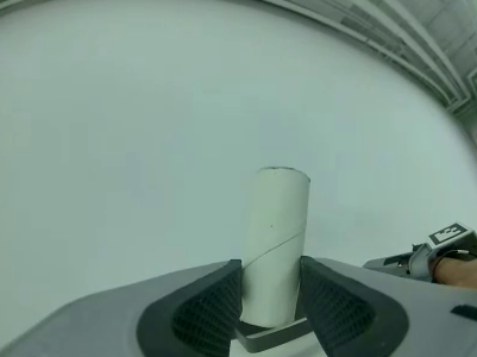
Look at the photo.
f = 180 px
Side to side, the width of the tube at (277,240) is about 4 centimetres.
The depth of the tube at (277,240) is 11 centimetres.
